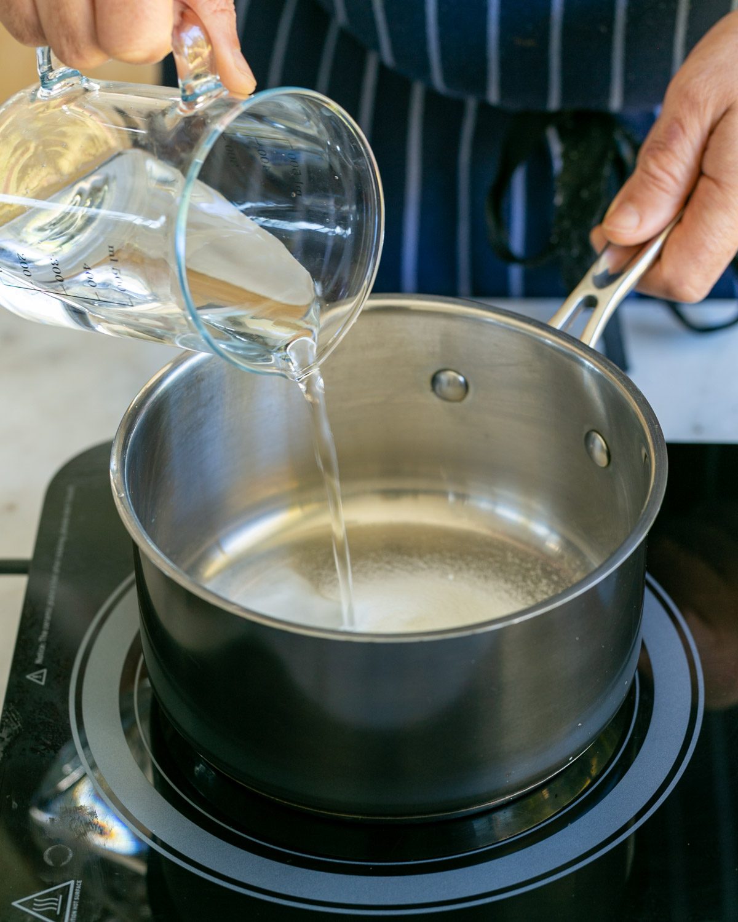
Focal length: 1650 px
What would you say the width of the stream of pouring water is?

about 0.006 m

